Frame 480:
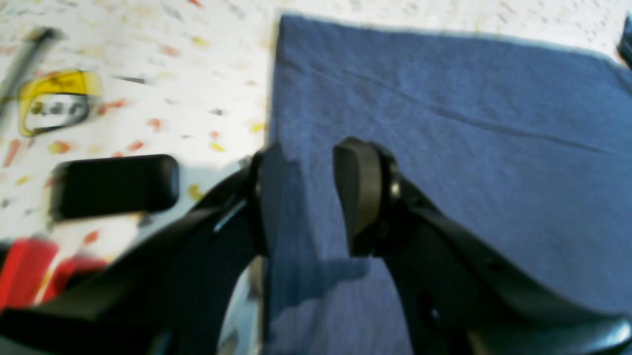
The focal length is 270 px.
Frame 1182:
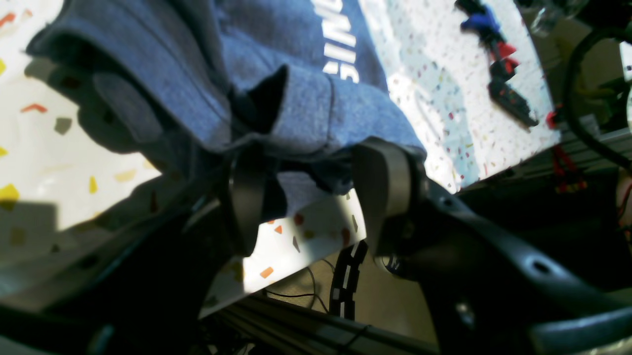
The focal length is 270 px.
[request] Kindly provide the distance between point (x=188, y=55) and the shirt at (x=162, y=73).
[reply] approximately 0.014 metres
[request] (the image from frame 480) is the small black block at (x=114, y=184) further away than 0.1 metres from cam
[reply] yep
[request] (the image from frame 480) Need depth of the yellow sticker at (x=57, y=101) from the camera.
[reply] approximately 0.191 metres
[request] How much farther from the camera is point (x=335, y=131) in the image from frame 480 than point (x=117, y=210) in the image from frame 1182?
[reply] 0.068 metres
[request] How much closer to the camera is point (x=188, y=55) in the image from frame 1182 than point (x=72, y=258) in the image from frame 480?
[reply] 0.043 metres
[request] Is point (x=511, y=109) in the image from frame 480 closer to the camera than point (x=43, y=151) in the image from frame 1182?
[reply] nope
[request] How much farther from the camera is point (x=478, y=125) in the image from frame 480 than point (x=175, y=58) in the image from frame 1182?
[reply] 0.114 metres
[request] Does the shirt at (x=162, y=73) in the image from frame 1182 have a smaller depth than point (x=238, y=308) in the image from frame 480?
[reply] yep
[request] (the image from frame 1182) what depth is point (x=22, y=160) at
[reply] approximately 0.127 metres
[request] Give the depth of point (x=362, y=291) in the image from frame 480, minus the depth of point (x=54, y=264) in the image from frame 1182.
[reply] 0.053 metres
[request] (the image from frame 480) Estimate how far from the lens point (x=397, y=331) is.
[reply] approximately 0.174 metres
